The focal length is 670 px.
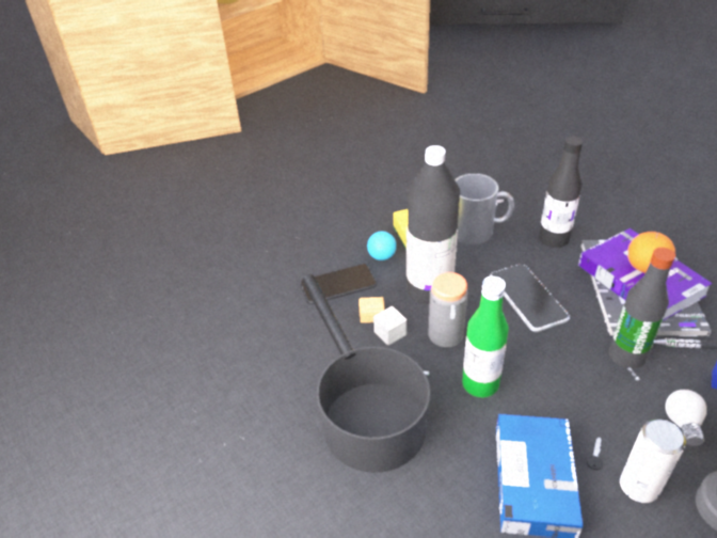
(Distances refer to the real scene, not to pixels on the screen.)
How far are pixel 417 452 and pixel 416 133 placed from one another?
2.990ft

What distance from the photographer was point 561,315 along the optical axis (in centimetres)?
121.4

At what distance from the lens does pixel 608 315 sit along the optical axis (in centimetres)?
120.0

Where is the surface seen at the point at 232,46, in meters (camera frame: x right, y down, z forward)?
(-0.389, -0.685, 2.035)

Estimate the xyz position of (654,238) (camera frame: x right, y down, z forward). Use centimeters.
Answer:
(51.7, -5.3, 119.0)

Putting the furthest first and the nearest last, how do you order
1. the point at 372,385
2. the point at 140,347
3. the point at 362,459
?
the point at 140,347 > the point at 372,385 > the point at 362,459

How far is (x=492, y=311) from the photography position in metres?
0.981

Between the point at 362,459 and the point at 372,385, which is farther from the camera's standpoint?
the point at 372,385

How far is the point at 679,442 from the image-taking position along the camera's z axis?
2.880 feet

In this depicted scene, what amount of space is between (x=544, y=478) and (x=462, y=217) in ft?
1.838

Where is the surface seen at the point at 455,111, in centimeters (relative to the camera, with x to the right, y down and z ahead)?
(25.3, -41.3, 176.1)

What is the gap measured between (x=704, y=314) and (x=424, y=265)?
1.662 ft

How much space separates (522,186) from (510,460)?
0.728 metres

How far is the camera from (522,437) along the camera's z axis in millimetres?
996

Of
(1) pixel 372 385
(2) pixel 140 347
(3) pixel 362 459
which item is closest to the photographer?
(3) pixel 362 459

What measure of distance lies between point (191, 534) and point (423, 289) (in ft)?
1.879

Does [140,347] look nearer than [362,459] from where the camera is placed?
No

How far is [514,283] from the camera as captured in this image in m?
1.278

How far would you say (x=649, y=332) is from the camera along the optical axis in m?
1.069

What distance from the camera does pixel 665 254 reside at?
994 mm

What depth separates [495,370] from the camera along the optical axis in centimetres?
105.9

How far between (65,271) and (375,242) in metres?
0.650
